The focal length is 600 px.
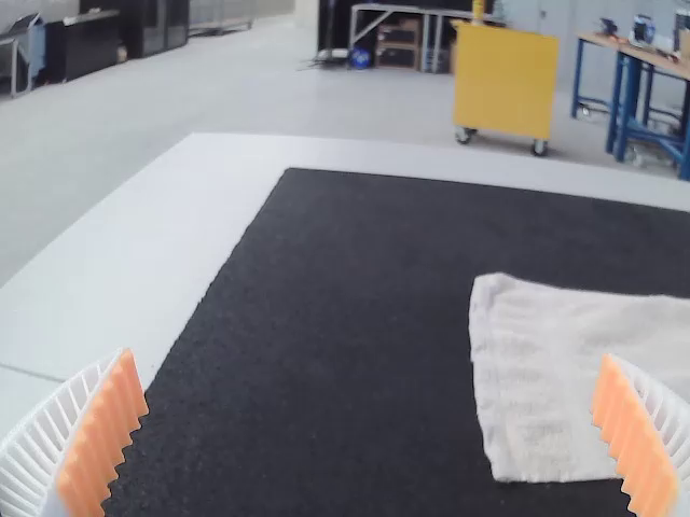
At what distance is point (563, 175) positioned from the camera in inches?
38.06

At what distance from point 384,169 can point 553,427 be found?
1.948 ft

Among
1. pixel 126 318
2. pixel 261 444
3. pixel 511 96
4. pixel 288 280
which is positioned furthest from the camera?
pixel 511 96

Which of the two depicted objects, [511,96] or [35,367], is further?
[511,96]

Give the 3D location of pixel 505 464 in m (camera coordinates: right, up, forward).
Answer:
(0.087, -0.128, 0.362)

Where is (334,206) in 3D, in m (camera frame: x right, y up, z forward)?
(-0.047, 0.080, 0.754)

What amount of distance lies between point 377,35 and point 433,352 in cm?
643.9

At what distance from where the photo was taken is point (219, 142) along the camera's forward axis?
3.481ft

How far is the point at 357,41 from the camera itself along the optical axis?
250.12 inches

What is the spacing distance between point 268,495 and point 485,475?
0.449 ft

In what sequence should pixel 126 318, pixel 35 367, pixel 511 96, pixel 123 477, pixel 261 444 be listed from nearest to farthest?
pixel 123 477 → pixel 261 444 → pixel 35 367 → pixel 126 318 → pixel 511 96

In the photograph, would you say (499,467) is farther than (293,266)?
No

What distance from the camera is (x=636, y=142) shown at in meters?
4.520

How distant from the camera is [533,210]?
788 mm

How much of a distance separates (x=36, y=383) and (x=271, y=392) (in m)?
0.203

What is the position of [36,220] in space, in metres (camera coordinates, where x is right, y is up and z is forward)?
(-1.739, 0.254, 2.609)

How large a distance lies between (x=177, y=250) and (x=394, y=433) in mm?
368

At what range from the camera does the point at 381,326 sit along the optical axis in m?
0.508

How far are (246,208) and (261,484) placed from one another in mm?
473

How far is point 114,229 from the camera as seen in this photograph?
2.265ft

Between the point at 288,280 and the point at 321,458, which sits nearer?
the point at 321,458

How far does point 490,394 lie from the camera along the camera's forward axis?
430 mm

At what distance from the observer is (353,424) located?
0.396 meters
